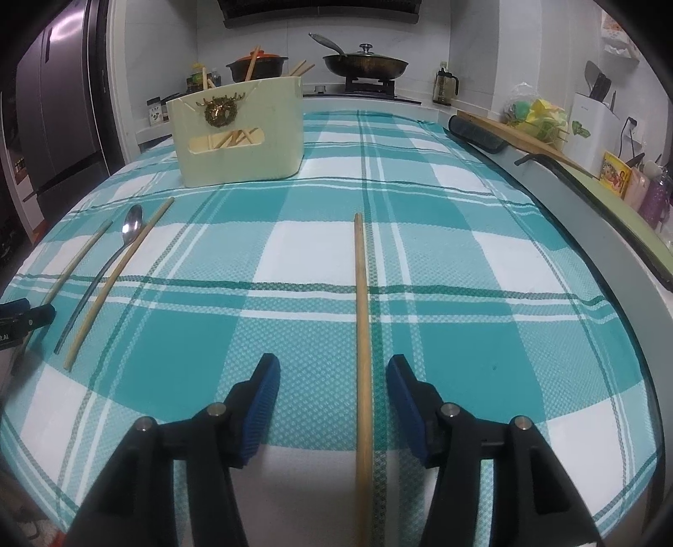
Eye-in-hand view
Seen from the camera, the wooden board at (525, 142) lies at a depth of 27.3 centimetres.
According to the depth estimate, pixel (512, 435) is 5.6 centimetres from the camera.
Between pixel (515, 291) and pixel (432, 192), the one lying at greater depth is pixel (432, 192).
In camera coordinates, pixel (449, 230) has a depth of 20.7 centimetres.
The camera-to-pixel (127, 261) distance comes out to 17.8 centimetres.
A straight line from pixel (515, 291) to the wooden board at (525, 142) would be 31.5 centimetres long.
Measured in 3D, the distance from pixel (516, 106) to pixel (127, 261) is 97.9 centimetres.
